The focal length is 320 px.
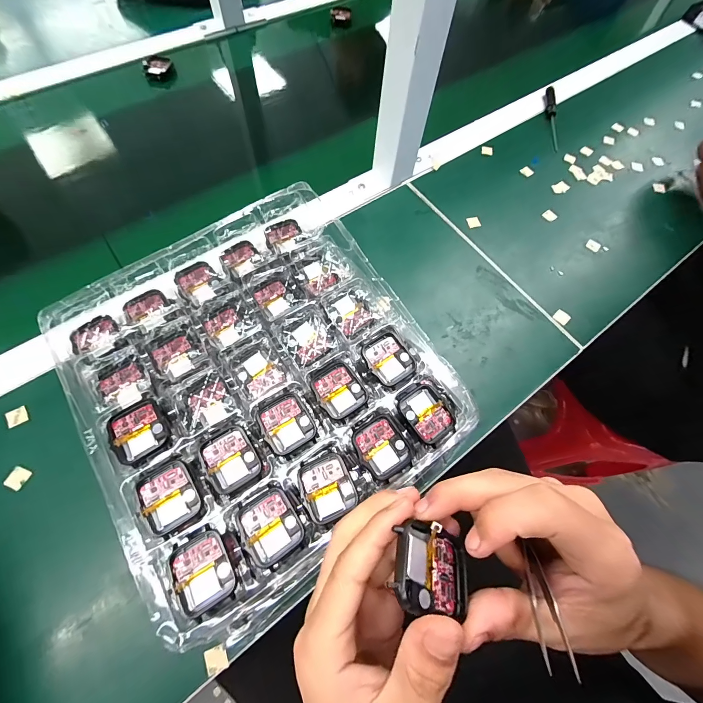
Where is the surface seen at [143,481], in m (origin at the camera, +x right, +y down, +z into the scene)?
(-0.150, 0.093, 0.228)

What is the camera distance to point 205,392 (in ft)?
0.86

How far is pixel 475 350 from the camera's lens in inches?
13.38

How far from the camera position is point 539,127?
1.587 ft

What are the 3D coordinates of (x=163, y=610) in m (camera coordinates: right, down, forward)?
(-0.119, 0.164, 0.202)

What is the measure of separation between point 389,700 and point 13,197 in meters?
1.25

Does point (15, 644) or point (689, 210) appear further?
point (689, 210)

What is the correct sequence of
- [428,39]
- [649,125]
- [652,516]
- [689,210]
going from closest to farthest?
[428,39], [689,210], [649,125], [652,516]

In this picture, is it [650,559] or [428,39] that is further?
[650,559]

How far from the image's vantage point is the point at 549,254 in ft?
1.30

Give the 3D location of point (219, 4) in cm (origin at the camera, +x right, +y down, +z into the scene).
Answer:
(-21.6, -56.7, 52.0)

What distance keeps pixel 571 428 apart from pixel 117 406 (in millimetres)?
864

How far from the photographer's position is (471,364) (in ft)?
1.10

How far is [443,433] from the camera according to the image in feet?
0.85

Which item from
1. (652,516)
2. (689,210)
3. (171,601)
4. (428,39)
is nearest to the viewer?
(171,601)

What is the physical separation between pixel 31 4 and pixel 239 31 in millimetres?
457

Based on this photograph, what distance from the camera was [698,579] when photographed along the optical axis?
1052 millimetres

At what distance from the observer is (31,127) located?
30.61 inches

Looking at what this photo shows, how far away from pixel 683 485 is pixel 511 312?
1.21 meters

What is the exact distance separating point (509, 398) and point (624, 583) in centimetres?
19.7

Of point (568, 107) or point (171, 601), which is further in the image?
point (568, 107)

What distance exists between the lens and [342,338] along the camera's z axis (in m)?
0.28

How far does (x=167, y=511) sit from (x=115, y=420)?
82mm
